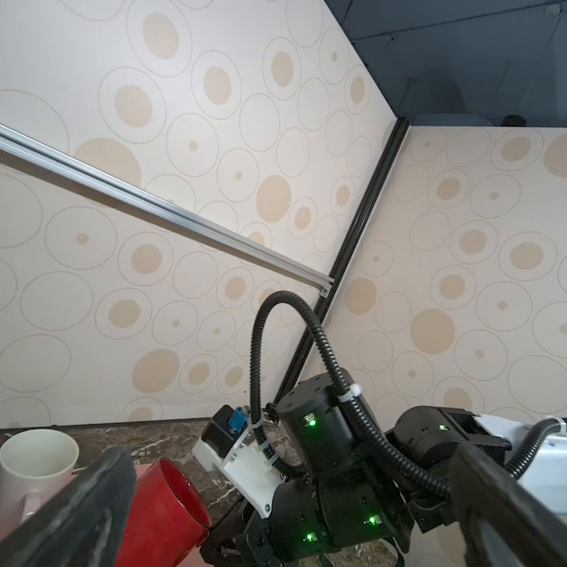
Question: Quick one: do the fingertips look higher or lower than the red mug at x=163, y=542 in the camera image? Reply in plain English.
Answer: The fingertips are higher in the camera image.

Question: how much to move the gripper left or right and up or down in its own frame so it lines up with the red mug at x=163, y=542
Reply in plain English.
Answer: You'd move 4.6 in to the left and 9.6 in down.

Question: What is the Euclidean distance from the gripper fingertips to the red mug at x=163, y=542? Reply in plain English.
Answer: The gap is 11.3 in.

